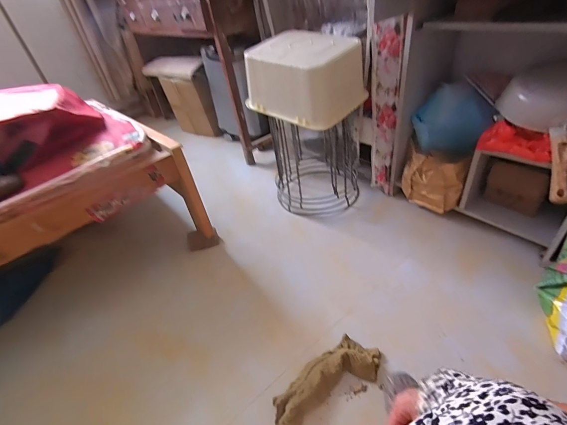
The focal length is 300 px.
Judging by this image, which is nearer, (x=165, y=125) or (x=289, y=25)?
(x=289, y=25)

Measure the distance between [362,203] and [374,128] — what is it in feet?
0.989

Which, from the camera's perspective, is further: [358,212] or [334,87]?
[358,212]

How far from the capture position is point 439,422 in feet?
0.830

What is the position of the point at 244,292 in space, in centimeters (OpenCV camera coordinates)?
(-11.8, 24.2, 91.6)

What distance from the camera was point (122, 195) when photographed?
0.867 metres

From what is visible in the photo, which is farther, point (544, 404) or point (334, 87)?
point (334, 87)

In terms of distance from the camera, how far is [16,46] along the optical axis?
174.1cm

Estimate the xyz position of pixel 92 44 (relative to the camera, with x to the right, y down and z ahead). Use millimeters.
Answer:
(-1249, -1100, 1978)

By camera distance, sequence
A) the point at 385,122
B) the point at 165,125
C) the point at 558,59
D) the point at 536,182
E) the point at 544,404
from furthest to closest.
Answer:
the point at 165,125, the point at 385,122, the point at 536,182, the point at 558,59, the point at 544,404

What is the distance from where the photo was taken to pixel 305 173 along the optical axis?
4.565 ft

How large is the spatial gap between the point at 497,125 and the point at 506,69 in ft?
0.638

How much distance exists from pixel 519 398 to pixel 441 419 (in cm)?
6.2

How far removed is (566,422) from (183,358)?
810 mm

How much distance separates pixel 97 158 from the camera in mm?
855

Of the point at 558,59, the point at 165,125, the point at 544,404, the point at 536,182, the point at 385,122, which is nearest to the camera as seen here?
the point at 544,404

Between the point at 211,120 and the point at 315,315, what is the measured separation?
1.387 meters

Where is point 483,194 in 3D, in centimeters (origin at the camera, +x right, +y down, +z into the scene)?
(65.5, -5.8, 99.0)

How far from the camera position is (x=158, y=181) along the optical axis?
3.009 ft

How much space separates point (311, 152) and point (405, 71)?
0.580m

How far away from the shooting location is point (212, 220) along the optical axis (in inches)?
48.37

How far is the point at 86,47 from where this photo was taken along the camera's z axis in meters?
1.974

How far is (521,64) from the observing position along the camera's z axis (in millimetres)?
839
